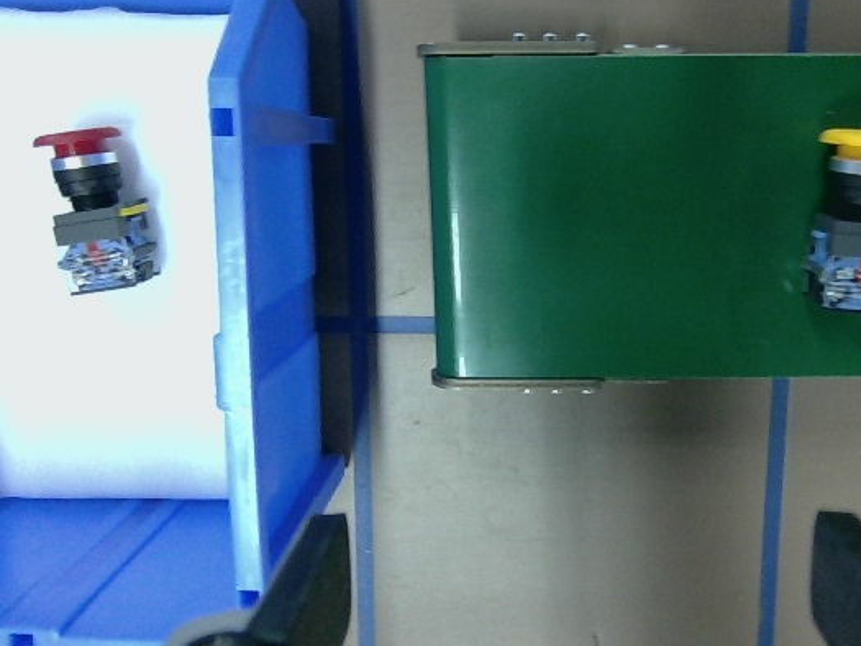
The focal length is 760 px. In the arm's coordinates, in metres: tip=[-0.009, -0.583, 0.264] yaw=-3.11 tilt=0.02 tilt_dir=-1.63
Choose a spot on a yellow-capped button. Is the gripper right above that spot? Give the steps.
Yellow-capped button: at (858, 145)
Going straight down, the gripper lands at: (558, 336)
Gap right in the image ≈ 0.132 m
Gap up in the image ≈ 0.086 m
Image right, in the arm's axes = (cos(yaw), sin(yaw)) = (cos(-3.11), sin(-3.11)) = (-1.000, -0.032)
Image up, in the arm's axes = (-sin(yaw), cos(yaw)) = (0.032, -1.000)
Move = gap right × image right + gap up × image up = 0.132 × (-1.000, -0.032) + 0.086 × (0.032, -1.000) = (-0.129, -0.090) m
Goal = tip + move = (-0.009, -0.583) + (-0.129, -0.090) = (-0.138, -0.673) m
Distance to move = √((-0.129)² + (-0.090)²) = 0.157 m
Lined up (within 0.02 m)? 0.157 ≥ 0.02, so no
